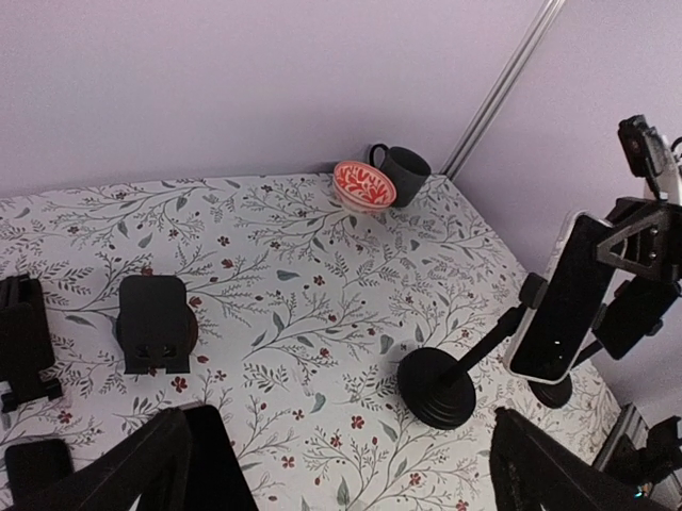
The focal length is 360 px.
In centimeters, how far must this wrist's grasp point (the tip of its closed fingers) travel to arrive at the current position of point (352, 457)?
30.5

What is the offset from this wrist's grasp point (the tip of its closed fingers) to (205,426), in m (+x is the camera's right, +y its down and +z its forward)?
(-0.128, 0.117, 0.212)

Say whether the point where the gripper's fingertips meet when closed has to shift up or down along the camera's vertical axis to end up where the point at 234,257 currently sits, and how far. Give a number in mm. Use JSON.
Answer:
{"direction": "up", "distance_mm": 43}

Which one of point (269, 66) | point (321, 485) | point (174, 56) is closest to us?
point (321, 485)

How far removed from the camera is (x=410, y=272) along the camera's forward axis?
0.582 meters

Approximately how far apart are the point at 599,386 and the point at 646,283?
31.3cm

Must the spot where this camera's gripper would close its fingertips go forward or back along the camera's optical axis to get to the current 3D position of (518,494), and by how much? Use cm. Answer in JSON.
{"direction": "back", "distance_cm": 1.9}

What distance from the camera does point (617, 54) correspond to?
506mm

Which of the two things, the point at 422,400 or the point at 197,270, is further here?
the point at 197,270

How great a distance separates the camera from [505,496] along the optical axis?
77 mm

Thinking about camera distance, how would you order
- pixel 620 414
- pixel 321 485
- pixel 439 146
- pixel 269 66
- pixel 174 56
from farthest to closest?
1. pixel 439 146
2. pixel 620 414
3. pixel 269 66
4. pixel 174 56
5. pixel 321 485

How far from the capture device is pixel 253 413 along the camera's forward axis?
34.4 centimetres

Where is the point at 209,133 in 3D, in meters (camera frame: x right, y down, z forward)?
(-0.197, -0.179, 0.515)

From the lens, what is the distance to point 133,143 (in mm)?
455

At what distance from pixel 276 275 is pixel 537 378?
33.9cm

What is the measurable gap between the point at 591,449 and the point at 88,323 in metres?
0.766

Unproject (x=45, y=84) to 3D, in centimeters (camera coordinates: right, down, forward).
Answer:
(-36.2, -20.6, 31.6)

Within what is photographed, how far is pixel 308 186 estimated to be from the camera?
0.636m

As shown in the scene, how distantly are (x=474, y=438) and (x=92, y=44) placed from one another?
69.1 cm

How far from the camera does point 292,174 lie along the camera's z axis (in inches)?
26.37

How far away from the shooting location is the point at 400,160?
0.690 meters

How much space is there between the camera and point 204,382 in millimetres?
345

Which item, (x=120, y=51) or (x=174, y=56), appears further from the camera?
(x=174, y=56)

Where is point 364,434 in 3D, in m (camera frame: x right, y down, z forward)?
(0.031, 0.206, 0.370)

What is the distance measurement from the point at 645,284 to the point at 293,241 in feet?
1.700

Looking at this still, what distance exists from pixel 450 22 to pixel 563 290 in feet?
1.743

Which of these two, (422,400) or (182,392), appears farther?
(422,400)
